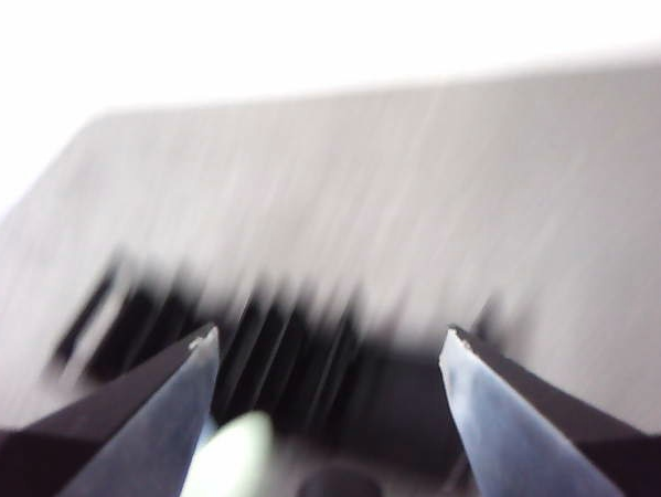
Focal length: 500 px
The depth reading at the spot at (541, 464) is 8.6 cm.
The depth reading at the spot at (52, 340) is 61.2 cm.
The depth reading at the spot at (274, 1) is 69.1 cm.
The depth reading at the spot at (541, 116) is 56.9 cm.
